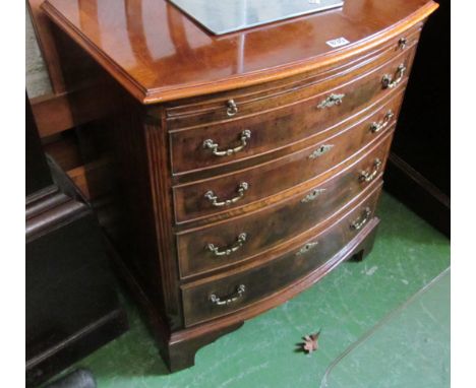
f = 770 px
Prompt: What's the distance from my viewpoint to the brass hardware seen at (230, 150)?
Response: 1.54 meters

Prompt: Quick one: depth of the bottom drawer seen at (276, 269)?
Response: 1.90 meters

Prompt: From the camera, how far is the point at (75, 221)?
Response: 1.71 meters

